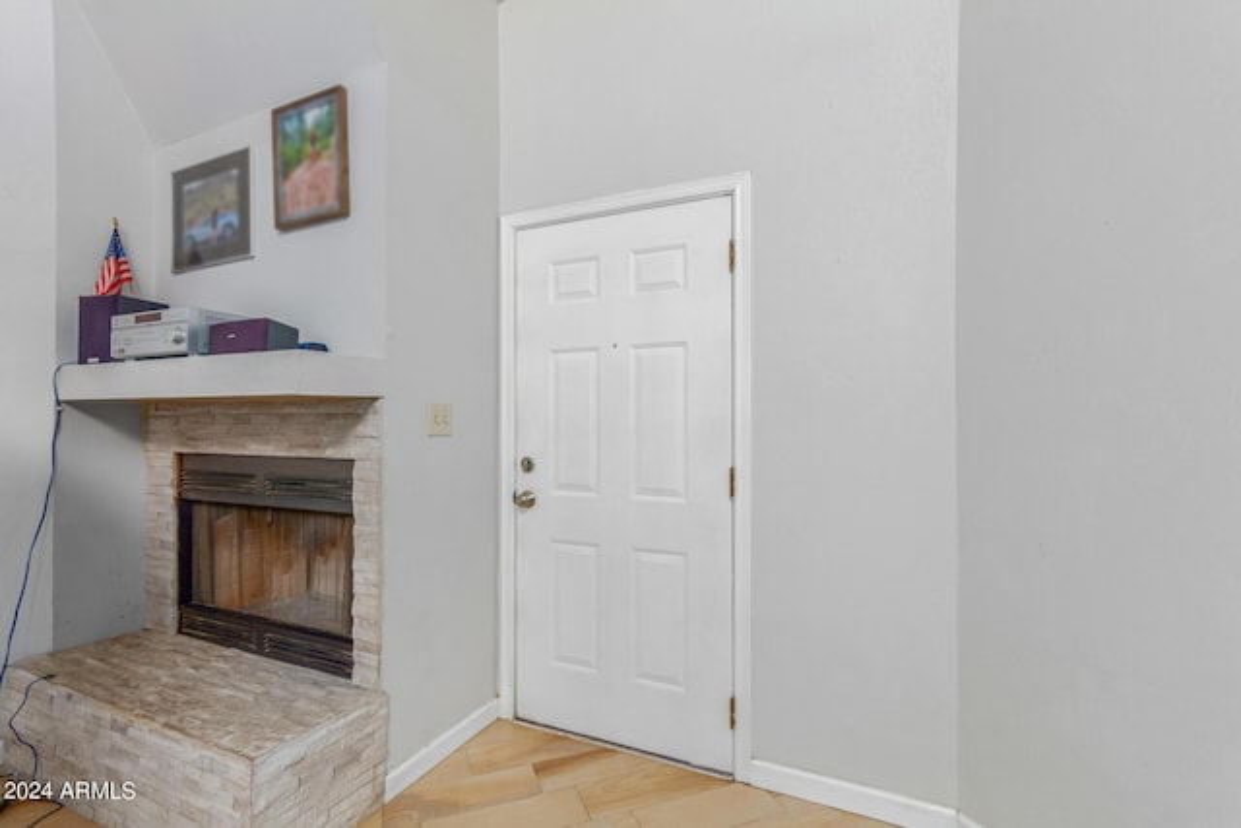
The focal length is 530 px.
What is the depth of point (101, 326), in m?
2.000
